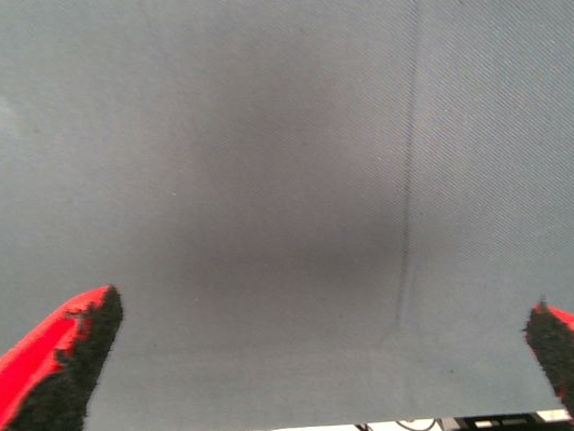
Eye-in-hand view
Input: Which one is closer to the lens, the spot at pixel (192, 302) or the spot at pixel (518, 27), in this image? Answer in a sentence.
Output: The spot at pixel (518, 27) is closest.
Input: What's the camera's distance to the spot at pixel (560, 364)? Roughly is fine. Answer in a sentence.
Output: The depth is 3 inches.
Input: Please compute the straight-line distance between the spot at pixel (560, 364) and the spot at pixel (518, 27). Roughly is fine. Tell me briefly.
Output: About 5 inches apart.
